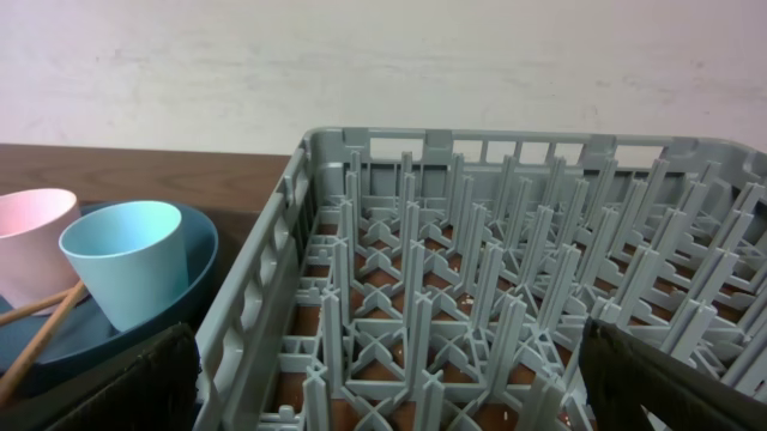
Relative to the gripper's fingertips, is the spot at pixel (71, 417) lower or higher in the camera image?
lower

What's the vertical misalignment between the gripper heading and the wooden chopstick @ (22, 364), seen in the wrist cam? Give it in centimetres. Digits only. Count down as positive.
+9.3

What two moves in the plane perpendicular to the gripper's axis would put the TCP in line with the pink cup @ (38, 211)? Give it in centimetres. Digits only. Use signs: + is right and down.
[-27.5, +5.5]

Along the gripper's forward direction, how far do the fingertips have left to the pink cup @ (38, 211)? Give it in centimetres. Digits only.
20.8

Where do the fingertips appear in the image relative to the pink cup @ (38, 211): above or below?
below

